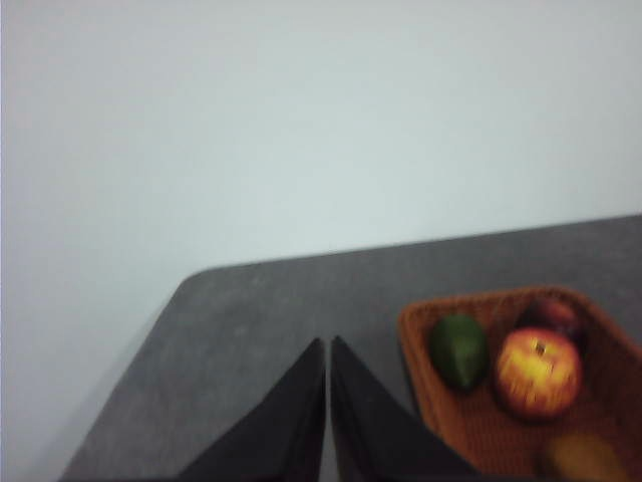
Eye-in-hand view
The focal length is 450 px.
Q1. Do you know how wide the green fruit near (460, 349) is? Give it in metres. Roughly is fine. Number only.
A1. 0.05

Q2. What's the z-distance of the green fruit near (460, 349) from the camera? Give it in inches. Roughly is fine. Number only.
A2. 17

